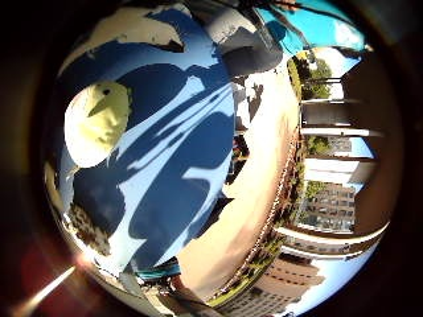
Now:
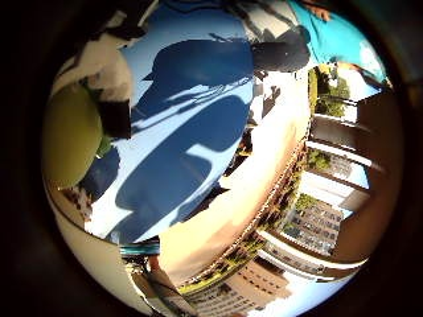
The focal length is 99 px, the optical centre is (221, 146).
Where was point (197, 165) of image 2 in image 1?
[196, 186]
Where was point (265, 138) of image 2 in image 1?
[258, 138]
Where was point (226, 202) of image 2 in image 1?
[236, 209]
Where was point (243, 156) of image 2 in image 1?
[242, 161]
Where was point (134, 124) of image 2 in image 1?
[130, 167]
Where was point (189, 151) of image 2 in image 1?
[185, 175]
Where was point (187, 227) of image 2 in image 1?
[203, 242]
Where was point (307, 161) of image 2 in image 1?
[306, 149]
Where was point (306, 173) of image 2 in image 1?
[308, 160]
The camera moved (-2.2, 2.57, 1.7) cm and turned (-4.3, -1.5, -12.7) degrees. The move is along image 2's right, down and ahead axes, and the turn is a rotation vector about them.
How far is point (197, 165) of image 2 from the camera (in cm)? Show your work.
In image 1: (196, 186)
Lens distortion: small
Corrected for the turn = (196, 186) rotated by (4.3, 1.5, 12.7) degrees = (192, 171)
Parallax in y = 171 − 165 = 6 px, too small to triangulate
Depth by eye ≈ 27.0 cm
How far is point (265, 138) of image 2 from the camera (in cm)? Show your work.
In image 1: (258, 138)
Lens distortion: small
Corrected for the turn = (258, 138) rotated by (4.3, 1.5, 12.7) degrees = (263, 139)
Parallax in x = 263 − 265 = -2 px, too small to triangulate
Depth by eye ≈ 222.5 cm
